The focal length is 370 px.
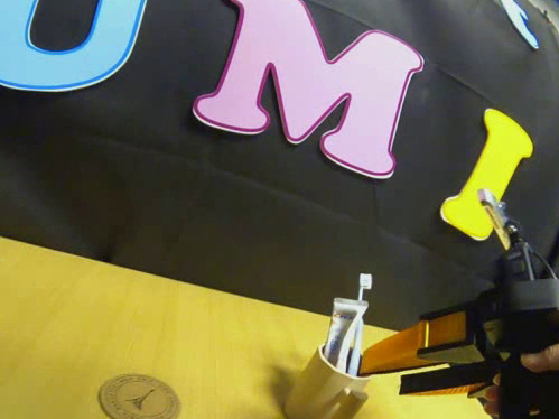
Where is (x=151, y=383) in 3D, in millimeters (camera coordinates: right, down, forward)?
(-130, 216, 329)

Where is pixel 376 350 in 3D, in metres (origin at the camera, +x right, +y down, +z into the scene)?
(0.117, 0.161, 0.358)

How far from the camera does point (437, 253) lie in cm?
73.0

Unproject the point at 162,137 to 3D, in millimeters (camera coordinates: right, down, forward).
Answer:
(-174, -134, 537)

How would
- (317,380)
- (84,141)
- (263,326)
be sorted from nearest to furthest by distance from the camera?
(317,380)
(84,141)
(263,326)

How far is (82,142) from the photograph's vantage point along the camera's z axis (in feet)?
1.662

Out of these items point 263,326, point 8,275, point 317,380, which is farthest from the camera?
point 263,326

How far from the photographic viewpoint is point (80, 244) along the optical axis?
0.580 metres

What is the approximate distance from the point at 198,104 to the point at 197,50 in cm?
10.2

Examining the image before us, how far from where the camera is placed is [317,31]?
544mm

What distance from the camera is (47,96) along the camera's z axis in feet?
1.508

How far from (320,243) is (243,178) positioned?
19.7 centimetres

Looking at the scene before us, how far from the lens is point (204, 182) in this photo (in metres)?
0.581

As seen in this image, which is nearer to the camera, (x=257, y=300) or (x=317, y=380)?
(x=317, y=380)

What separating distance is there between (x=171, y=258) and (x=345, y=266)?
334mm

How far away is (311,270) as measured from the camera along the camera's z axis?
0.678 meters

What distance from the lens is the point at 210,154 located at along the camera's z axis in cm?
56.7

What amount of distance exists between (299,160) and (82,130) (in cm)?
35.6

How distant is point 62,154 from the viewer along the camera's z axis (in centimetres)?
50.5

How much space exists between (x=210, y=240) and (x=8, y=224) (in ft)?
1.276

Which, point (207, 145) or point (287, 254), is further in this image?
point (287, 254)

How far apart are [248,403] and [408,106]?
1.986ft

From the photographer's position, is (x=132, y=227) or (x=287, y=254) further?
(x=287, y=254)
